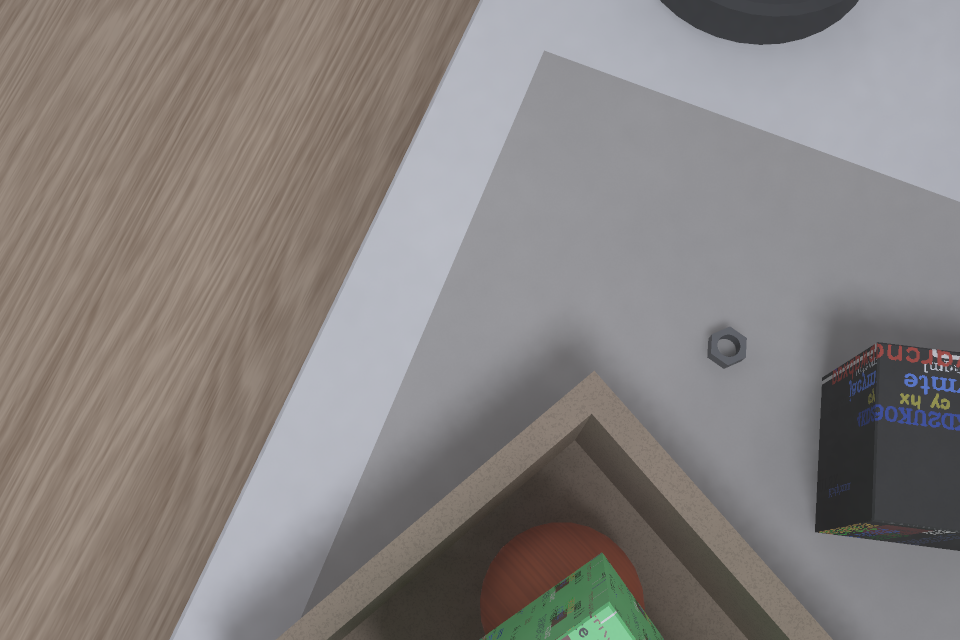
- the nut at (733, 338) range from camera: 0.496 m
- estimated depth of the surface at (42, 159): 1.336 m
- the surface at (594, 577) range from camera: 0.350 m
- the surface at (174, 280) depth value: 1.297 m
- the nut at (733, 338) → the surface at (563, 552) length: 0.143 m
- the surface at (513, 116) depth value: 0.530 m
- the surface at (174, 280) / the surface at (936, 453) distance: 1.043 m
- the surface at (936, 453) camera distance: 0.416 m
